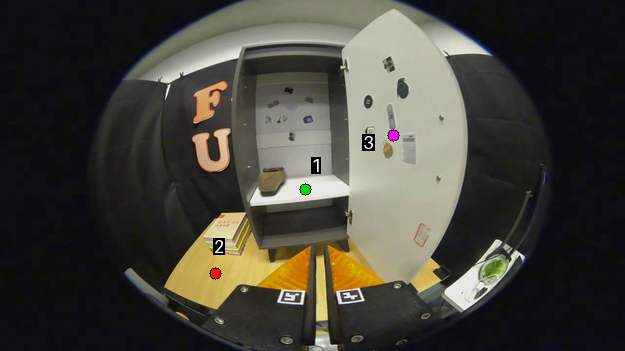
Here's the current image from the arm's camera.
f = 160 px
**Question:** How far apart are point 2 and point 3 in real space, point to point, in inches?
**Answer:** 31.0 inches

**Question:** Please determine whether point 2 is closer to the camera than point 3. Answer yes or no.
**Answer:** no

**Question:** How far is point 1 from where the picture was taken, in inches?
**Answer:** 21.9 inches

